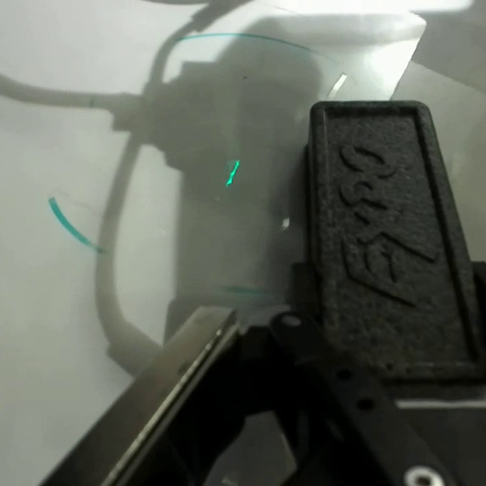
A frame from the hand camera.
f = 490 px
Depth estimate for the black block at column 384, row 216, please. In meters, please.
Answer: 0.162 meters
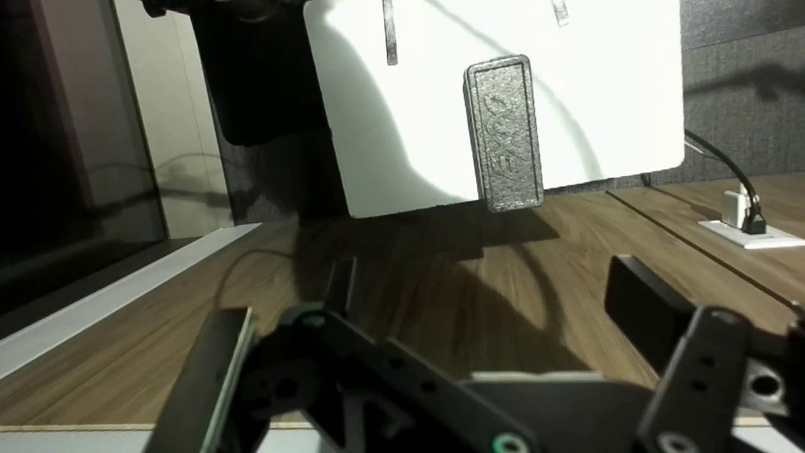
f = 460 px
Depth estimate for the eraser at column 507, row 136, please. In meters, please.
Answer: 0.407 meters
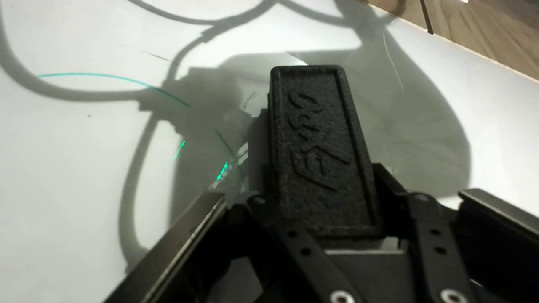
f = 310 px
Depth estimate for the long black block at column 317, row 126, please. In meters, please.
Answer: 0.170 meters
